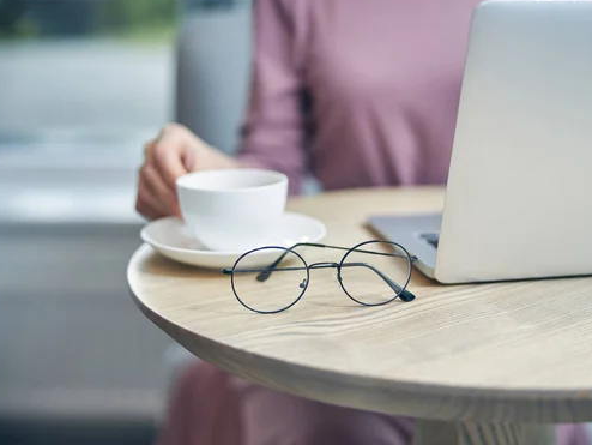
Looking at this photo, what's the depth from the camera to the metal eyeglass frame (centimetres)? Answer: around 84.1 cm
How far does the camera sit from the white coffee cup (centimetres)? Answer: around 83.9 cm
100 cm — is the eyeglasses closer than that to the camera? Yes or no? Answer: yes
